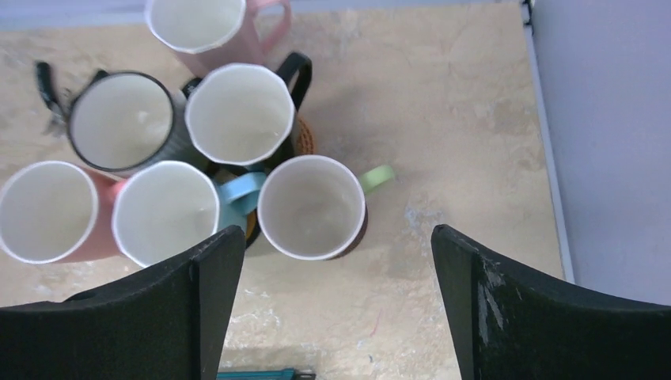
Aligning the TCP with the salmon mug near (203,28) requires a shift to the left.
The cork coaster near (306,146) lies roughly 9.4 in from the fingertips.
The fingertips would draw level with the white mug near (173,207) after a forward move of 3.3 in.
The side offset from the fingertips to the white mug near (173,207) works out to 5.3 in to the left.
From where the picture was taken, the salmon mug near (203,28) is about 11.2 in away.
